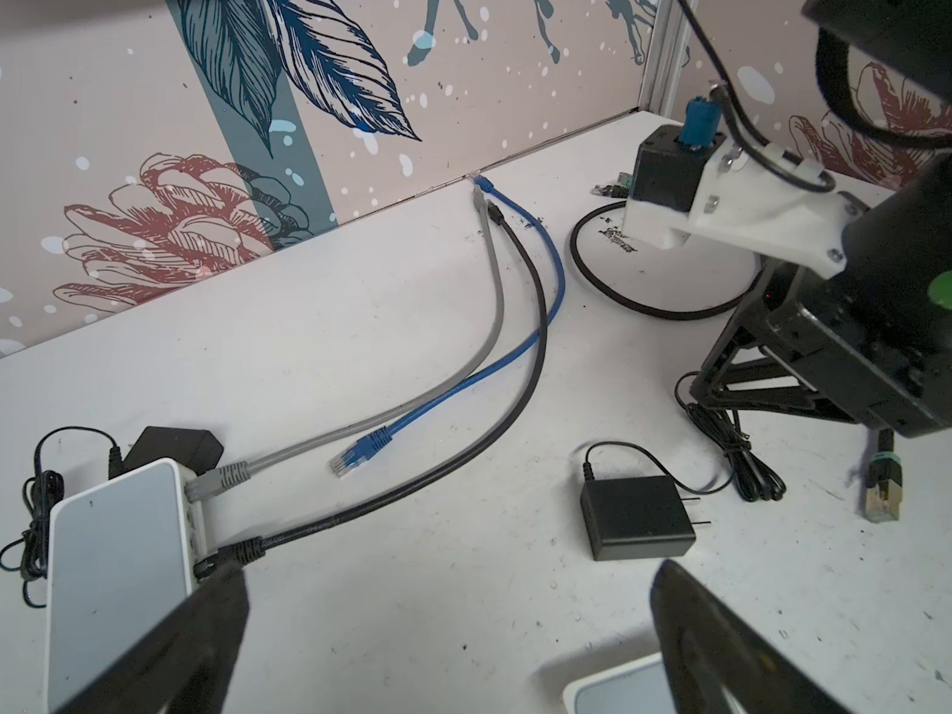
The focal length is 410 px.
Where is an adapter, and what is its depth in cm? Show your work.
Pixel: (632, 509)
Edges: (583, 517), (685, 512)
Apparent span = √((685 - 583)² + (517 - 512)²) = 102 px
Actual span ≈ 5.3 cm
Depth = focal length · actual span / apparent span = 410 · 5.3 / 102 = 21.3 cm
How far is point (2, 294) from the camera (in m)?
0.41
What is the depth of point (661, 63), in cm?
65.4
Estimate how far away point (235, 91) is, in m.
0.43
